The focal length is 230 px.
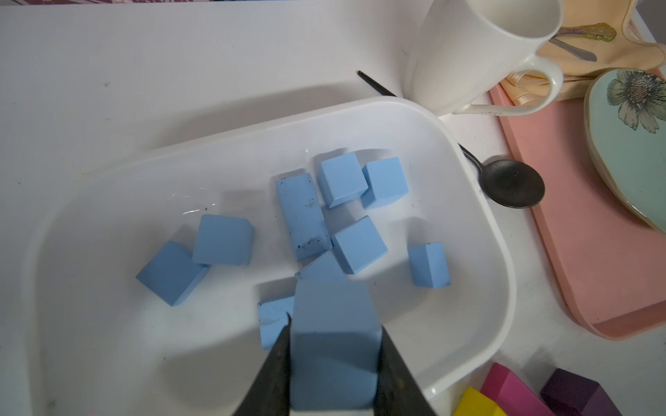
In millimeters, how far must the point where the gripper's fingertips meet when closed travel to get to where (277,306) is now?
78

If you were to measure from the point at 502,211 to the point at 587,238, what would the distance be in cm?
9.6

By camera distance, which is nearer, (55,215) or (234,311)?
(55,215)

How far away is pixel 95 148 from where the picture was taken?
18.4cm

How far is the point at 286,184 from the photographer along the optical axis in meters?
0.184

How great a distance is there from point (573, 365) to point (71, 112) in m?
0.470

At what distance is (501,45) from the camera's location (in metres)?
0.153

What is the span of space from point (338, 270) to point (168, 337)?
0.125m

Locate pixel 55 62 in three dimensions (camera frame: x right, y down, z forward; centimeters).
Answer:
(-23.1, -11.0, 19.5)

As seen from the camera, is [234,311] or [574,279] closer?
[234,311]

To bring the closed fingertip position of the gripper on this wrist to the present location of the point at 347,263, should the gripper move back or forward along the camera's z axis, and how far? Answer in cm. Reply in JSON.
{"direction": "forward", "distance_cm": 7.1}

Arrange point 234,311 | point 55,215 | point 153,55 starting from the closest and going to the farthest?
1. point 55,215
2. point 234,311
3. point 153,55

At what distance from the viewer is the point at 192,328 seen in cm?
16.4

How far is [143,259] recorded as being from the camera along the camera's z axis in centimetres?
16.7

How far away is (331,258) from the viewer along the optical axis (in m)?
0.163

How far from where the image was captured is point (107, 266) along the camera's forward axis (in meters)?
0.142

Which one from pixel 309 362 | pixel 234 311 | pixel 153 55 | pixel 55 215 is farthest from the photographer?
pixel 153 55

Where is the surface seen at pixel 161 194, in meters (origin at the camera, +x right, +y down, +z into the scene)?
(-0.111, -0.005, 0.153)

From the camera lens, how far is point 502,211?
234 mm

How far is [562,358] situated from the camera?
0.206 metres

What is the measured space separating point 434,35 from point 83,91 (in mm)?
287

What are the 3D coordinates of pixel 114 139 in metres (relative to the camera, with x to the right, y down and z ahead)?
(-0.175, -0.048, 0.188)

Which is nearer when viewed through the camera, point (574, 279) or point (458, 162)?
point (458, 162)

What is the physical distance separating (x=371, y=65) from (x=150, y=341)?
0.968 feet

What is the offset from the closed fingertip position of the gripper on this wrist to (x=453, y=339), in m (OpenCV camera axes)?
(0.075, 0.028, 0.049)

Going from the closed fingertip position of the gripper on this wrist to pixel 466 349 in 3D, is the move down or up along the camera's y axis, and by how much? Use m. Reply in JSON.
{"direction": "down", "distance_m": 0.028}

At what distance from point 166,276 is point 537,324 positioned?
30.7cm
